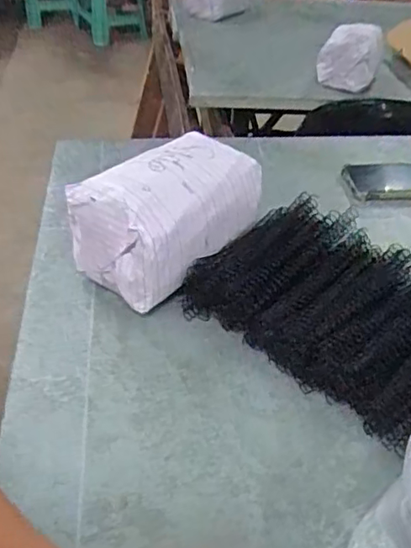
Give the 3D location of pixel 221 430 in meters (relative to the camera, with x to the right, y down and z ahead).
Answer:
(0.013, 0.126, 0.452)

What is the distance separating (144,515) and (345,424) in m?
0.178

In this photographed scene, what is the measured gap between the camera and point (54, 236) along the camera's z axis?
651 mm

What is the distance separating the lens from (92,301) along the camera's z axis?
1.893 ft

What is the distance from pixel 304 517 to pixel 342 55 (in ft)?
4.290

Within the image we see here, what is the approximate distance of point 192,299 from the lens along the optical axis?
55.0 centimetres

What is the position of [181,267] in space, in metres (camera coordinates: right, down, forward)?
(-0.022, -0.005, 0.548)

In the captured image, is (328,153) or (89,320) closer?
(89,320)

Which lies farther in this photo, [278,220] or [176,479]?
[278,220]

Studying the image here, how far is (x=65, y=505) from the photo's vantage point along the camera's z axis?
0.399m

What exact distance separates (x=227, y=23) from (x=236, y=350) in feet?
5.839

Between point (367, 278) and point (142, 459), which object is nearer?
point (142, 459)

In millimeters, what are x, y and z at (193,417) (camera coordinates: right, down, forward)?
(-10, 117, 463)

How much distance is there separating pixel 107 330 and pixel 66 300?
0.065 metres

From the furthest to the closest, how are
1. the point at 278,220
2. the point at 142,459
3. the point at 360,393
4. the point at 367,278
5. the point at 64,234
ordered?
the point at 64,234
the point at 278,220
the point at 367,278
the point at 360,393
the point at 142,459

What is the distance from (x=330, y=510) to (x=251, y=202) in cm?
31.4

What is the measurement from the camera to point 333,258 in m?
0.551

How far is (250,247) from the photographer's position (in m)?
0.560

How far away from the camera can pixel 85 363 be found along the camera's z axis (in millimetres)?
511

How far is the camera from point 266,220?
1.977 feet

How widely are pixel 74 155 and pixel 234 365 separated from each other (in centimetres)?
42.0

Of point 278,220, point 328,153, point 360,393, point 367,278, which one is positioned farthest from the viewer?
point 328,153

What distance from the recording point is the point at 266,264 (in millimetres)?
543
